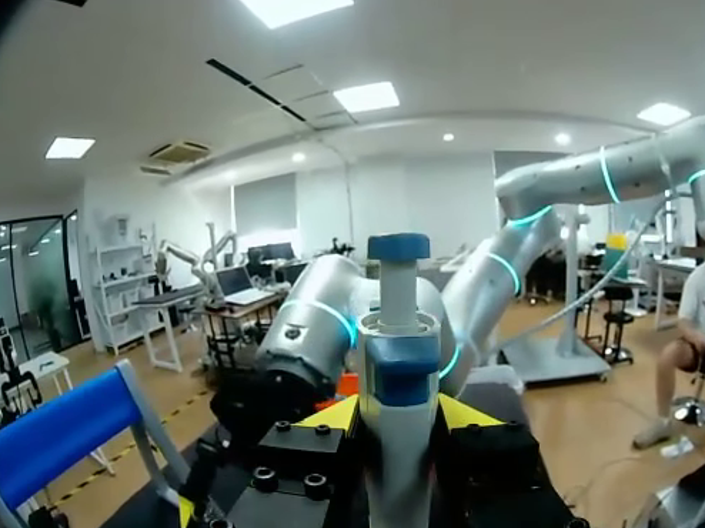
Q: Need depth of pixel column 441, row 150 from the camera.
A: 15.8 ft
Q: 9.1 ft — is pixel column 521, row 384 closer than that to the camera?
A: Yes
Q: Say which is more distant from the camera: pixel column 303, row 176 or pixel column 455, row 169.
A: Pixel column 303, row 176
